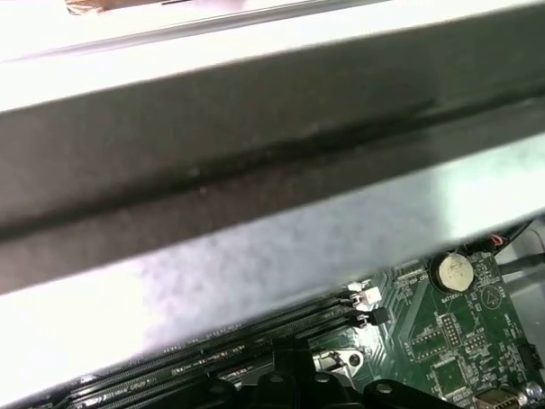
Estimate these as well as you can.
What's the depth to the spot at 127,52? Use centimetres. About 21cm.
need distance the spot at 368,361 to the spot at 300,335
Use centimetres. About 4cm.
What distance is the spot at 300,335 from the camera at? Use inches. About 7in.
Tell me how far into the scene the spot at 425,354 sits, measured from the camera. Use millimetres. About 178mm.
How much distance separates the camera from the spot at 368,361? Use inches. About 7in.
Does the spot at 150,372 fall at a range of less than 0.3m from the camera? Yes.
